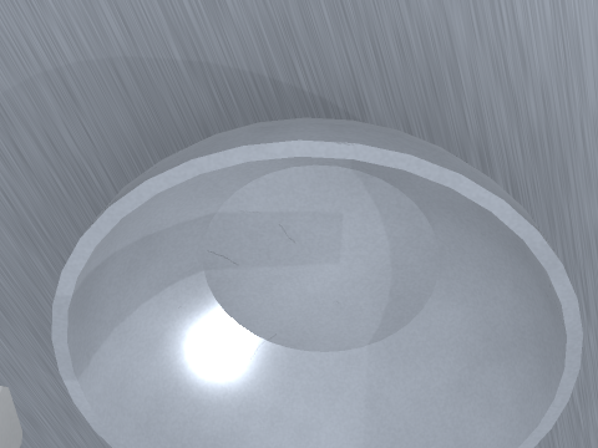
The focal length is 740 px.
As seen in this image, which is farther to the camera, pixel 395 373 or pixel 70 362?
pixel 395 373

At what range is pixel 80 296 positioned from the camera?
0.15m

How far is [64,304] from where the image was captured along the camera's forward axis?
14.2cm

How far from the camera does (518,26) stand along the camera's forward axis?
14.3 cm

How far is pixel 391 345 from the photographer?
18.7 cm

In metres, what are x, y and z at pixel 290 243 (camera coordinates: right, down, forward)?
(-0.002, 0.004, 0.172)

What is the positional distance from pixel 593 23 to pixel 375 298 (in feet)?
0.26

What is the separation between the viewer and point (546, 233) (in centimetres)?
17.1

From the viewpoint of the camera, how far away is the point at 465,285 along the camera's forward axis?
0.560 feet

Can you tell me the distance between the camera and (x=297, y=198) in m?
0.17

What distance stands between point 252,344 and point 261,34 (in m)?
0.08

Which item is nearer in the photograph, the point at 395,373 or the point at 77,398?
the point at 77,398

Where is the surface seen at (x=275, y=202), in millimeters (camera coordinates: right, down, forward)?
(-5, -5, 166)

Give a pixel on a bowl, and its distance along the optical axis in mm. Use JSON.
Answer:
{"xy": [317, 300], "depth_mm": 181}

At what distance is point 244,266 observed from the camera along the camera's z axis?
0.18m

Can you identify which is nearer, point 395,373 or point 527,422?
point 527,422

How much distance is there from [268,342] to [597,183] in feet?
0.29

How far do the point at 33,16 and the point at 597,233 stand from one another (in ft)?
0.43
